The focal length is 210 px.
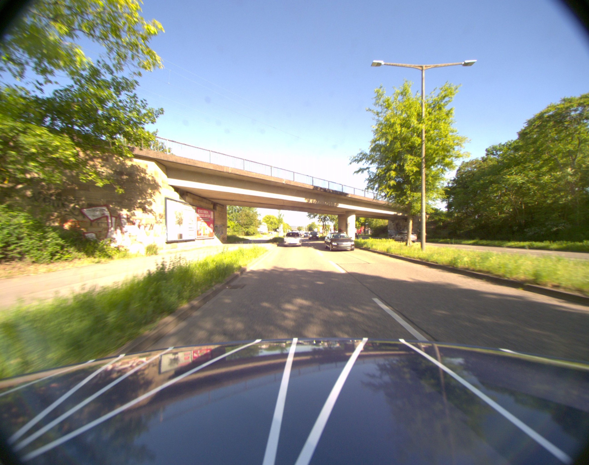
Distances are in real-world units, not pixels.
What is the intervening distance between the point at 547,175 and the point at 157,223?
128 ft

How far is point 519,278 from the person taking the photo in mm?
5803

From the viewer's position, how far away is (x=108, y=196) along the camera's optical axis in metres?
10.5

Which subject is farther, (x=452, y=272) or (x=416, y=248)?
(x=416, y=248)

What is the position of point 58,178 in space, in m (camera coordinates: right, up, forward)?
(-6.65, 1.59, 5.81)

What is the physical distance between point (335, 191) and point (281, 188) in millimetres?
6978

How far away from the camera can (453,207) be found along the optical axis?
111ft

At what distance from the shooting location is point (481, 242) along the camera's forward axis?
24.5 metres

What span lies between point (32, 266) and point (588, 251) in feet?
102

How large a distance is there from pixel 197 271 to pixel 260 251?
747 centimetres

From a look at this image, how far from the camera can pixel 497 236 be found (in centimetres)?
2766

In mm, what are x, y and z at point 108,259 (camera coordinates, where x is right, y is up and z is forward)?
(-8709, -1161, 9612)

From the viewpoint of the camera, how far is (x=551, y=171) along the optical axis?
83.1ft

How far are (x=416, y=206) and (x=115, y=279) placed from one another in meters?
16.1

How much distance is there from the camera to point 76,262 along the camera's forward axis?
8376mm

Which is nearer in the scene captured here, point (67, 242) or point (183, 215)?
point (67, 242)

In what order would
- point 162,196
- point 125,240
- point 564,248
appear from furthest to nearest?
point 564,248 > point 162,196 > point 125,240

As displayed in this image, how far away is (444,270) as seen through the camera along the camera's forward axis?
789cm

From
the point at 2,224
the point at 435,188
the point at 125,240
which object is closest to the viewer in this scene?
the point at 2,224

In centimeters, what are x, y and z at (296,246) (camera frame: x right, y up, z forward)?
(13, -115, 2144)

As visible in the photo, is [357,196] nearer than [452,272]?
No

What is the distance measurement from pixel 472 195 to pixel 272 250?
30.2 metres

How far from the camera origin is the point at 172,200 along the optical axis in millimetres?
13500
